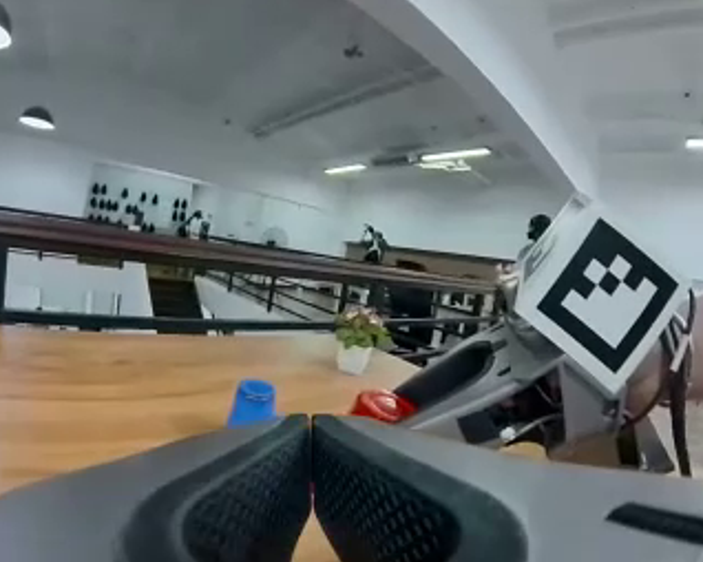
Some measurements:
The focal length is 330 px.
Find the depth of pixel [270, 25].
2.84 m.
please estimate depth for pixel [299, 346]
0.85 m.
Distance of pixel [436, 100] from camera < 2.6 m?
No.
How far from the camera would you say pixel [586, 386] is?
0.14 m.
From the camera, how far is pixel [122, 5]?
2.33 m.
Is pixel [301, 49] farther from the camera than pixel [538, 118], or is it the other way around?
Pixel [301, 49].
